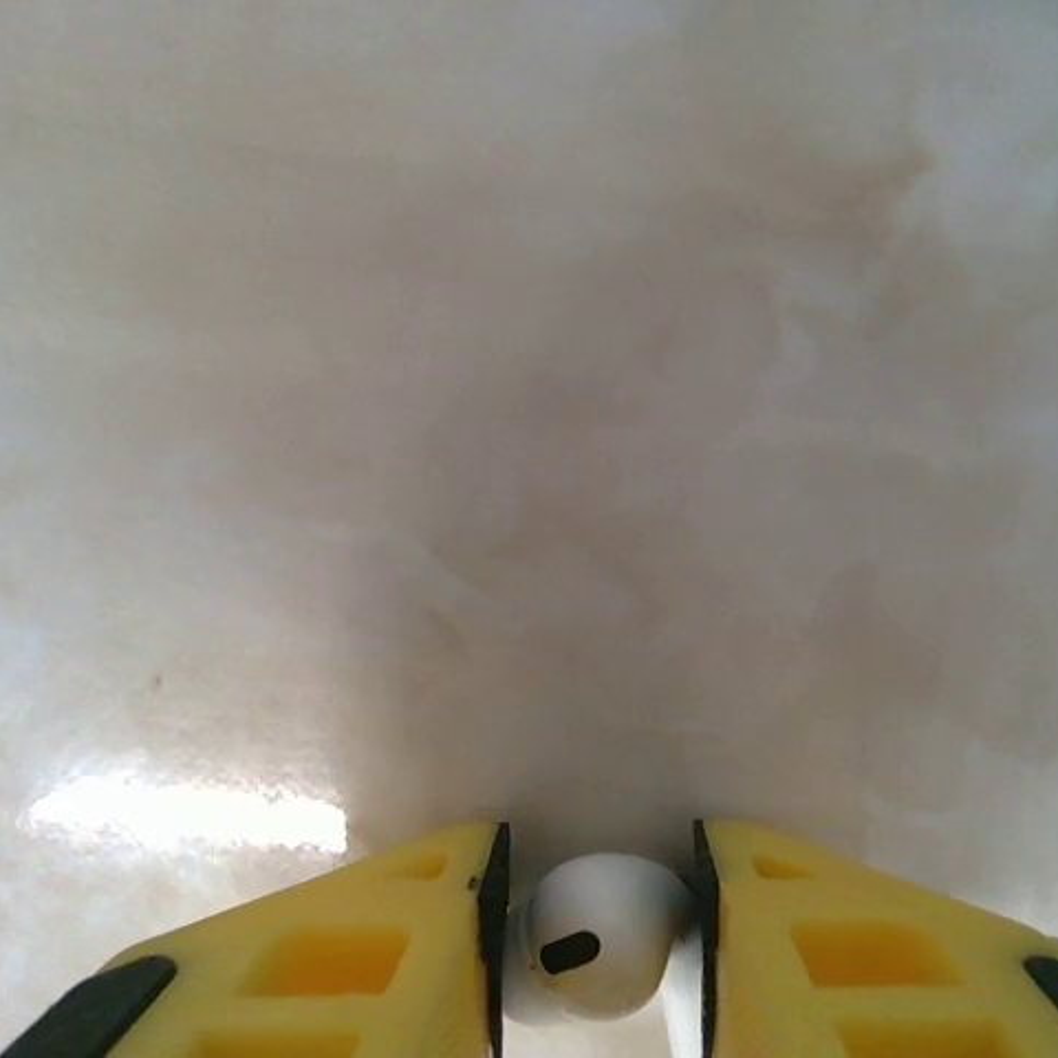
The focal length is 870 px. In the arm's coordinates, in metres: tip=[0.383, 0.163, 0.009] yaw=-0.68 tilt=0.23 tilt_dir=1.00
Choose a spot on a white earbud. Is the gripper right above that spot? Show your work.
White earbud: pixel (589, 942)
Going straight down, the gripper lands at: (603, 865)
Offset right in the image: about 0.000 m
Offset up in the image: about -0.003 m
Image right, in the arm's axes = (cos(yaw), sin(yaw)) = (cos(-0.68), sin(-0.68)) = (0.778, -0.629)
Image up, in the arm's axes = (-sin(yaw), cos(yaw)) = (0.629, 0.778)
Move = offset right * image right + offset up * image up = 0.000 * (0.778, -0.629) + (-0.003) * (0.629, 0.778) = (-0.002, -0.002) m
New position = tip + move = (0.383, 0.163) + (-0.002, -0.002) = (0.381, 0.161) m
Length of the move = sqrt((-0.002)^2 + (-0.002)^2) = 0.003 m
Lined up (within 0.02 m)? 0.003 < 0.02, so yes
